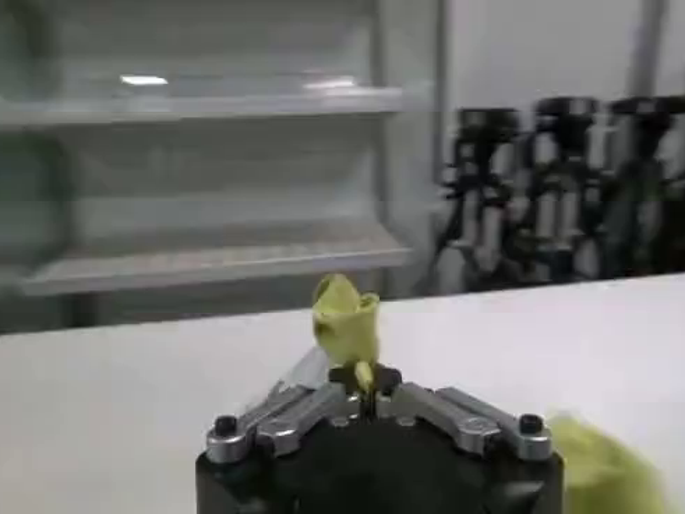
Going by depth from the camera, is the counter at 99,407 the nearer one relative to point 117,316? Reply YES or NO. YES
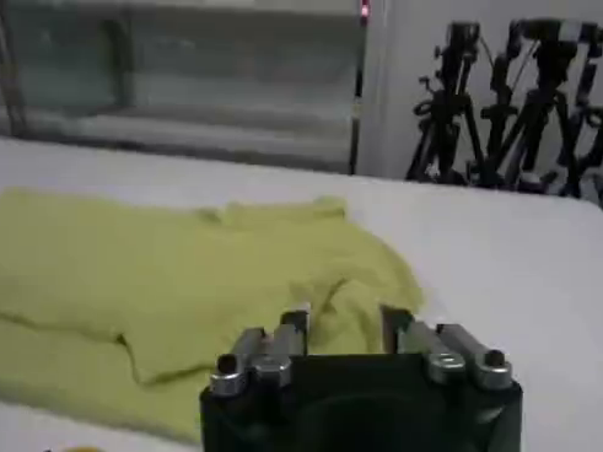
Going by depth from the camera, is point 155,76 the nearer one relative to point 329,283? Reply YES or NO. NO
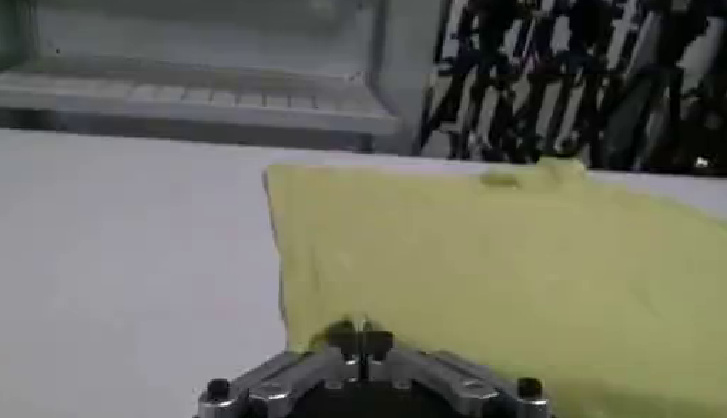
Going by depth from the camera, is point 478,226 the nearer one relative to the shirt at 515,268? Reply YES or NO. NO
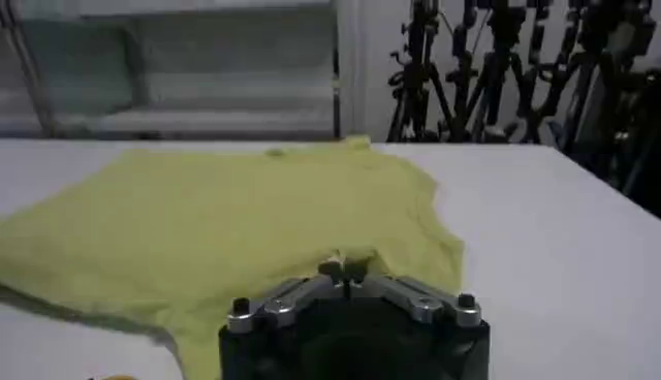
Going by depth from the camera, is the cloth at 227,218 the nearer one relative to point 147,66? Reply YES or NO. YES
